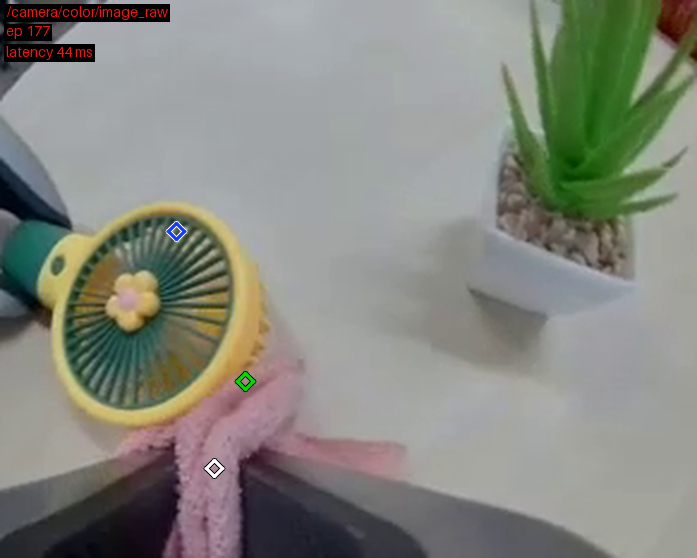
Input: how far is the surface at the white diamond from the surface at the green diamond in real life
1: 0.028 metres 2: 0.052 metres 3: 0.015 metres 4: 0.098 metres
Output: 1
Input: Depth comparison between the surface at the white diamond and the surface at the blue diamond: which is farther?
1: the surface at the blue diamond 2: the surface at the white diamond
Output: 1
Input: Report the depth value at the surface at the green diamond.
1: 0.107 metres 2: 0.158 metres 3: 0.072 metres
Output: 1
